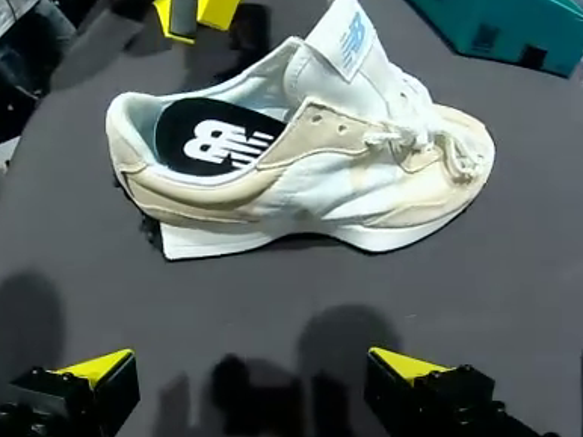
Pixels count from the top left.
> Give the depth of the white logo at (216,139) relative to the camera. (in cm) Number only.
19.4
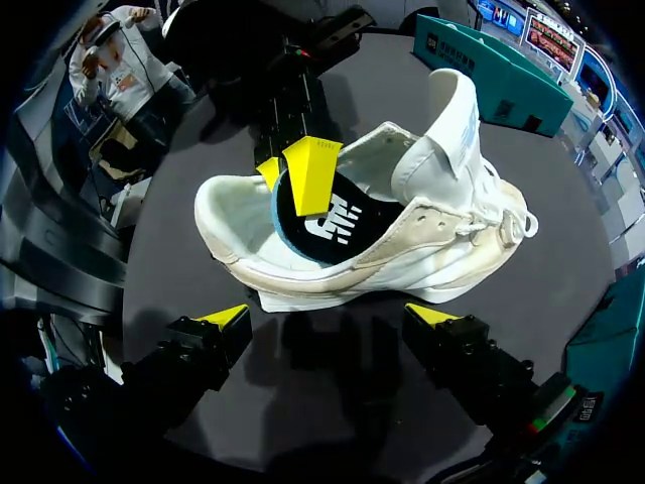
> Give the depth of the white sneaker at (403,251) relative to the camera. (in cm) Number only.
9.9
